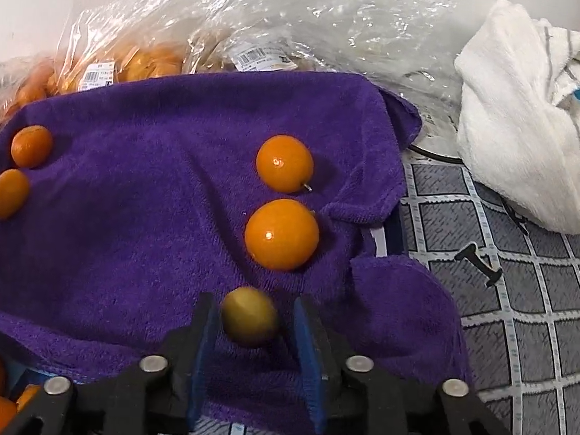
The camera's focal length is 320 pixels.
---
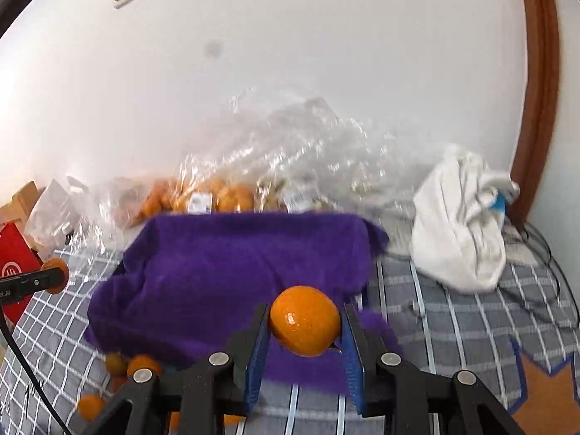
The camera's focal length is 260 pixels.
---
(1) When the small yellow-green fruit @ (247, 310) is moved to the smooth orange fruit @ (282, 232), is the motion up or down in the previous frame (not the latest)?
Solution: Up
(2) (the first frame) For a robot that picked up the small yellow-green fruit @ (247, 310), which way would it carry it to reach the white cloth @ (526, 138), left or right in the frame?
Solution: Right
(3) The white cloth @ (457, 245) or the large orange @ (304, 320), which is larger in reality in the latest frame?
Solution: The white cloth
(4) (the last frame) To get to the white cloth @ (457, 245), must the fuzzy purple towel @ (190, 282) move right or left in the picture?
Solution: Right
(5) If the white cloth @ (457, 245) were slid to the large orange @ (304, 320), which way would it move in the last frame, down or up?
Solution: Down
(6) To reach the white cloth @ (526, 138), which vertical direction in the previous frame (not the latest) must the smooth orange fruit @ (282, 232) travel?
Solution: Up
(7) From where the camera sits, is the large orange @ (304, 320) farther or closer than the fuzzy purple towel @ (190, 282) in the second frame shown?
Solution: Closer
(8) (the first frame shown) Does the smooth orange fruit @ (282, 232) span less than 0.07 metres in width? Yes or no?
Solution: Yes
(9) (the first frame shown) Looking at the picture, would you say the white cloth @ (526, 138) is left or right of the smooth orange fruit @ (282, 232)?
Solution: Right
